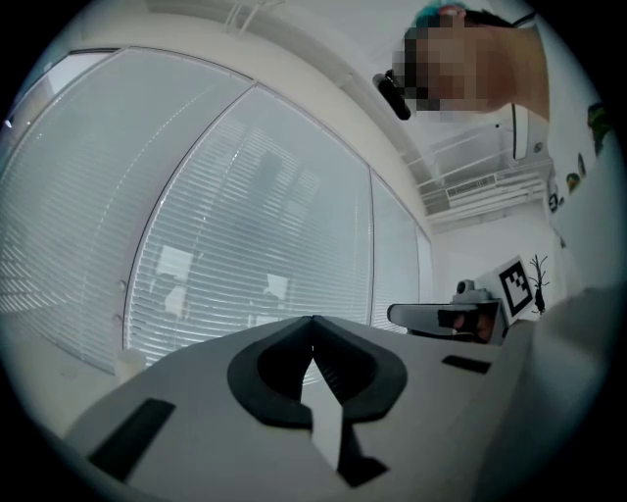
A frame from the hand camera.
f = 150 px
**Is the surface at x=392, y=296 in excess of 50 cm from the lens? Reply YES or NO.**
YES

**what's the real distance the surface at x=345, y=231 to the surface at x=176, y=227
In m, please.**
roughly 0.763 m

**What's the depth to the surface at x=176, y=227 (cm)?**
Estimated at 35.5 cm.

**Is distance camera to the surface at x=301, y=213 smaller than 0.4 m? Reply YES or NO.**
NO

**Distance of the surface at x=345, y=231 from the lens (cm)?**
I'd say 82.5 cm.

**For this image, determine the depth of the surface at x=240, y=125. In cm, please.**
52.1 cm or so.

